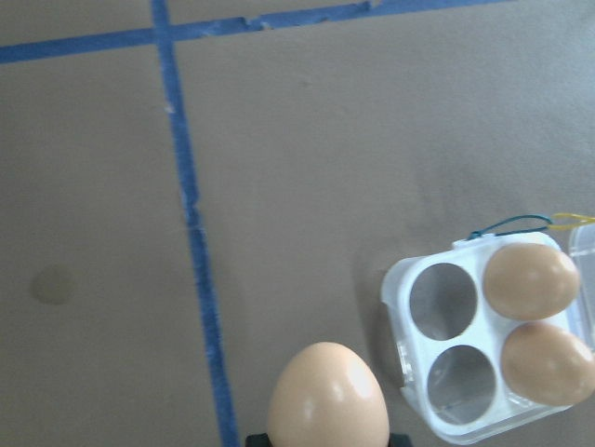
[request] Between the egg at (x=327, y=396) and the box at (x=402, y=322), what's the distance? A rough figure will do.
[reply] 104 millimeters
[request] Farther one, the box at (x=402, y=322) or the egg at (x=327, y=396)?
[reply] the box
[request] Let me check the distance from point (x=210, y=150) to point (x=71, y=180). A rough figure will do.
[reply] 79 millimeters
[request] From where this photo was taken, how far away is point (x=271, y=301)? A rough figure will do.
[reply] 255 millimeters
